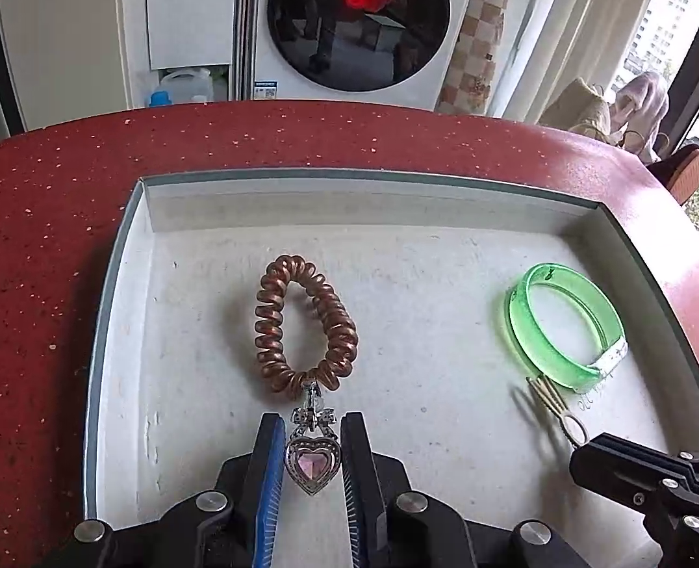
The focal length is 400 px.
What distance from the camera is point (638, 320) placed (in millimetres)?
210

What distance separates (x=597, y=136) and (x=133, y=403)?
886 millimetres

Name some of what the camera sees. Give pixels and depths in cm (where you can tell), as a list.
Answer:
- green bangle [563, 333]
- copper coil hair tie [305, 325]
- pink heart pendant [312, 463]: 12.1 cm
- washing machine [361, 9]: 88.3 cm
- shallow grey tray [117, 293]: 13.1 cm

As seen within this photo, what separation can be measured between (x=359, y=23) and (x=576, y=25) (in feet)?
1.995

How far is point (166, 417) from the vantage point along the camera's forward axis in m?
0.132

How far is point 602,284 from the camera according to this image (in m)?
0.232

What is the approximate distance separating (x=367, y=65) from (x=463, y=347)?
3.510ft

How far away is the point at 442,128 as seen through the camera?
328 mm

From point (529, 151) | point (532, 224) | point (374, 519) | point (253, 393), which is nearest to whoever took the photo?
point (374, 519)

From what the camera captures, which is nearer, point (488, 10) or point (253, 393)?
point (253, 393)

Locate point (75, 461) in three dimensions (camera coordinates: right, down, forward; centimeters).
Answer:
(-10.4, 6.6, 11.5)

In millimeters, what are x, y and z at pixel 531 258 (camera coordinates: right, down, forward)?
(113, -18, 231)

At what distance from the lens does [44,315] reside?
0.150 metres

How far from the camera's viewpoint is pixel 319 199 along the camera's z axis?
0.199 metres

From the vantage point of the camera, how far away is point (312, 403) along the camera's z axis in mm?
142

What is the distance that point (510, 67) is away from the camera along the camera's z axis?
1.190m

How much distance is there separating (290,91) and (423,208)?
0.987 meters

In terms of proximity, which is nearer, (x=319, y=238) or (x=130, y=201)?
(x=130, y=201)
